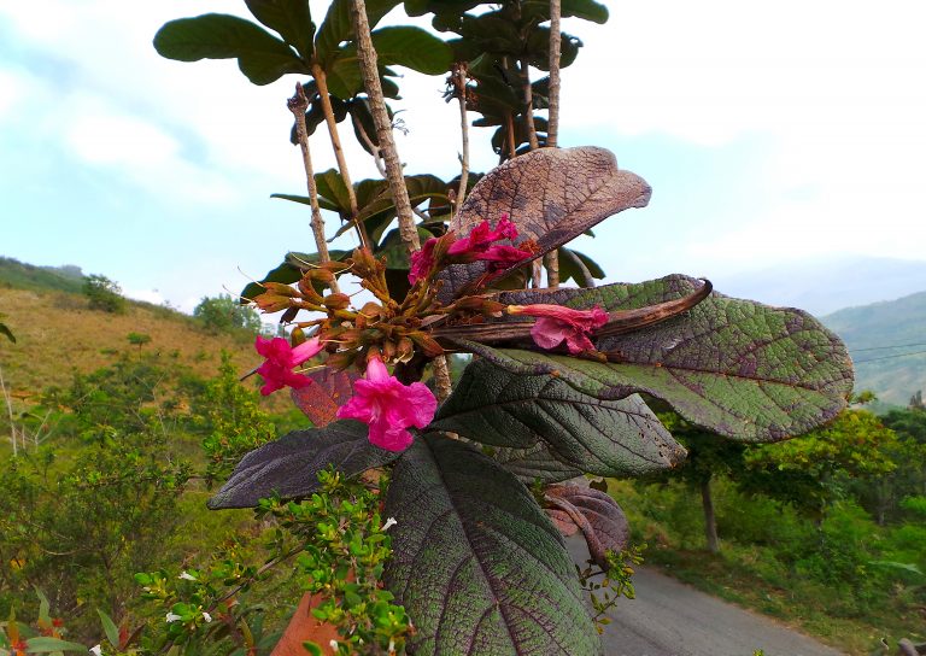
End to end, the flower cluster located at 404,326 spans about 15.5 centimeters.
